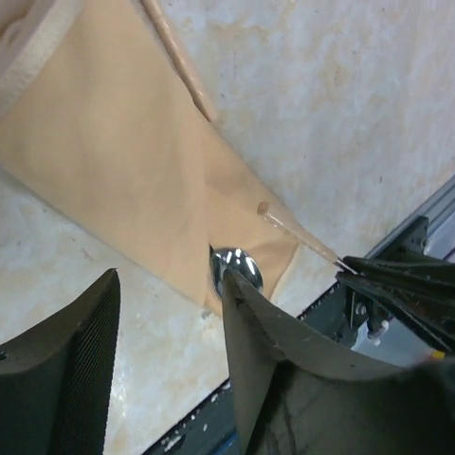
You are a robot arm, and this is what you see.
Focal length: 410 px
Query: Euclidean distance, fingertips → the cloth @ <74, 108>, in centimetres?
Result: approx. 7.2 cm
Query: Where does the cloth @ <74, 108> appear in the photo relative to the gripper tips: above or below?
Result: above
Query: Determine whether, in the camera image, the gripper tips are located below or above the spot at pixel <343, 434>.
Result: above
